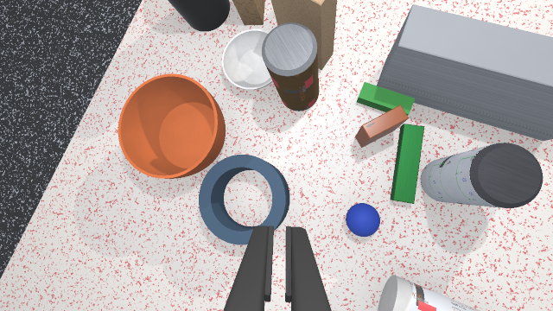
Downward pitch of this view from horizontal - 79°
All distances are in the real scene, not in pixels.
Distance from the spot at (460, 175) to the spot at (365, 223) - 5 inches
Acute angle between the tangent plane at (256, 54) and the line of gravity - 90°
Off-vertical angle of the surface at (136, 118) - 7°
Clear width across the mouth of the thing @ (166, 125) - 5 inches
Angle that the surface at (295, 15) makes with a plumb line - 0°
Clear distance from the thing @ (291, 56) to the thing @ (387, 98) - 2 inches
